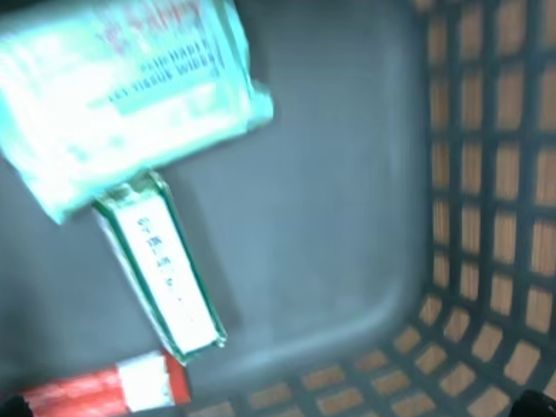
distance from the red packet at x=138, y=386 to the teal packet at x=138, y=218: 0.101 m.
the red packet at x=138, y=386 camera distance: 0.267 m.
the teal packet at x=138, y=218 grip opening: 0.033 m.
